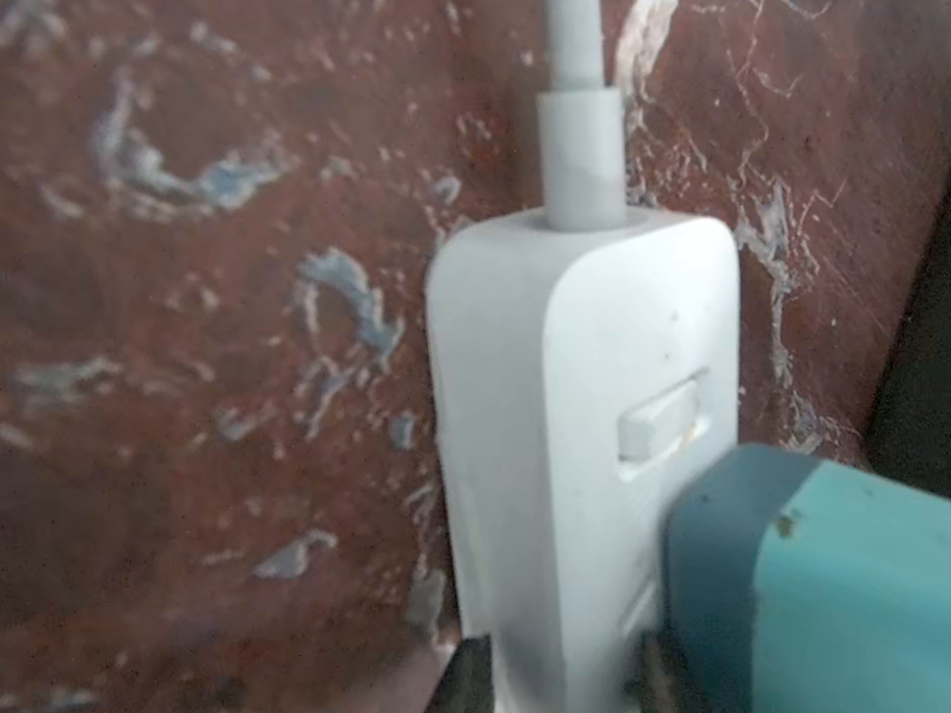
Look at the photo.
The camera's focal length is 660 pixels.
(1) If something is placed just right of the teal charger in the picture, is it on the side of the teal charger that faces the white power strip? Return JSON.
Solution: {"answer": "no"}
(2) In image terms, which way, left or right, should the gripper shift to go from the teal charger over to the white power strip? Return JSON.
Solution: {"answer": "left"}
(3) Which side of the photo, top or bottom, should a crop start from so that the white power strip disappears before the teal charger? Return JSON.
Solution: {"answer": "top"}
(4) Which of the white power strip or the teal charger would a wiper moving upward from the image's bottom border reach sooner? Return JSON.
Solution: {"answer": "the teal charger"}
